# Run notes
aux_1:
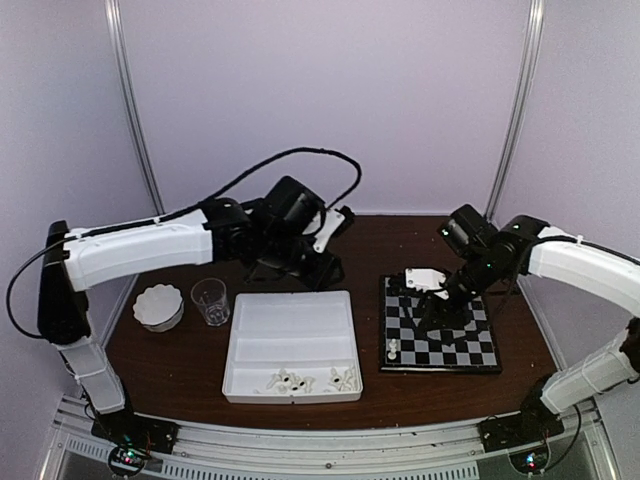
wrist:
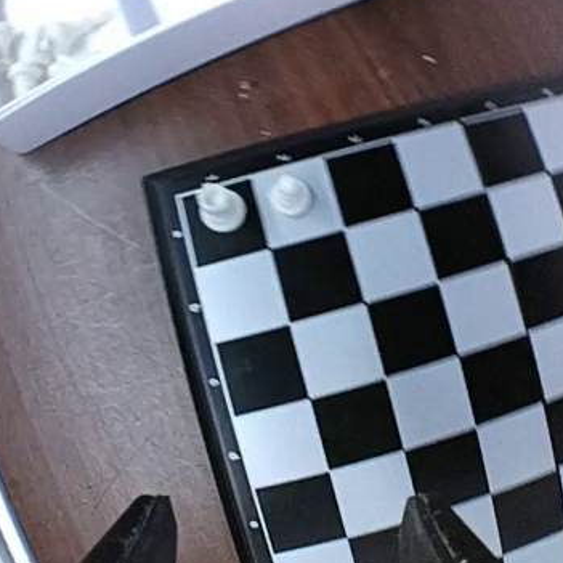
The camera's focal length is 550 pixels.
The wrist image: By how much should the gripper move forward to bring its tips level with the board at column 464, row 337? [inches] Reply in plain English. The approach depth from the fingertips to the board at column 464, row 337 is about 5 in.
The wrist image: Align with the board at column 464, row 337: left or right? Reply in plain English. Relative to the gripper, the board at column 464, row 337 is on the right.
